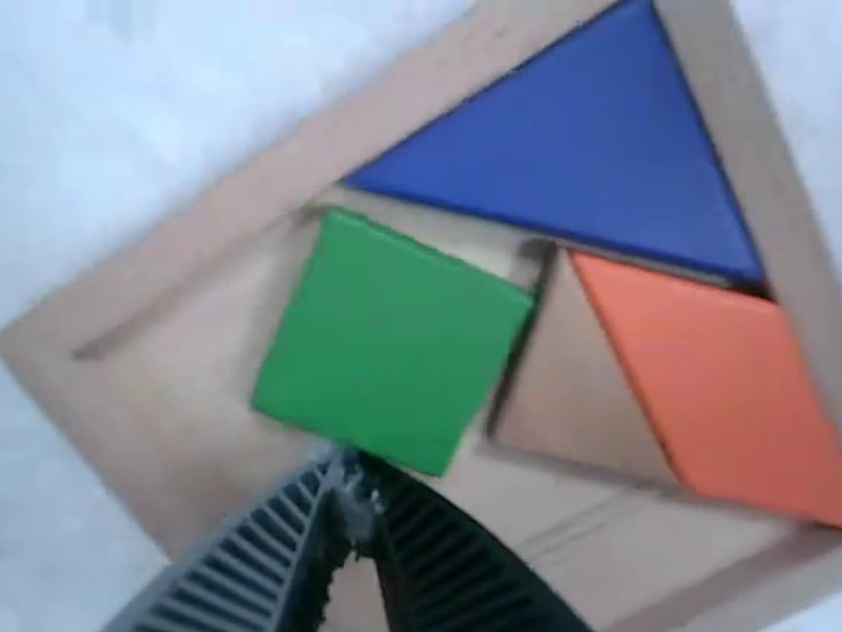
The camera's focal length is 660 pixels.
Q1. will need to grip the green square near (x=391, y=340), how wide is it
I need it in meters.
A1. 0.036 m

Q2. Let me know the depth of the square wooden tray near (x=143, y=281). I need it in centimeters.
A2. 10.9 cm

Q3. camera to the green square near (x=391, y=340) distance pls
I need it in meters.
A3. 0.108 m

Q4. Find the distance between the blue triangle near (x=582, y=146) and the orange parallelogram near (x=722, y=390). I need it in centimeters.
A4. 4.6 cm

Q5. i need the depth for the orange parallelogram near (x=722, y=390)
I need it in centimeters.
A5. 11.0 cm

